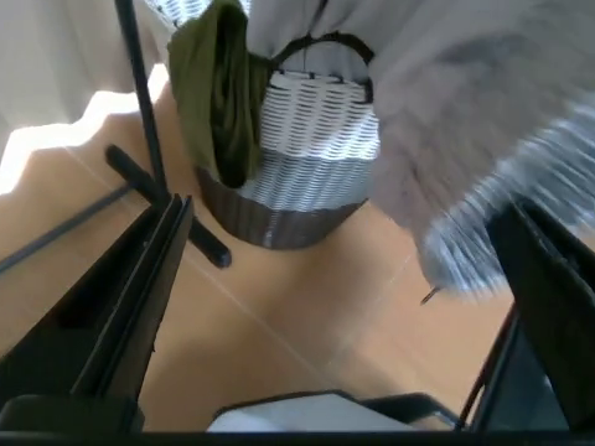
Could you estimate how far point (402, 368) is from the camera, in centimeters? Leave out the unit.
84.0
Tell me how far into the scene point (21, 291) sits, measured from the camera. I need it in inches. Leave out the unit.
29.5
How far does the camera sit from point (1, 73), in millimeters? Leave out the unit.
732
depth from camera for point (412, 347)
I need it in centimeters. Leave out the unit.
86.2
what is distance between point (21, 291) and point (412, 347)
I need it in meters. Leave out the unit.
0.777
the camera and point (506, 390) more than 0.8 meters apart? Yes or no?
No.
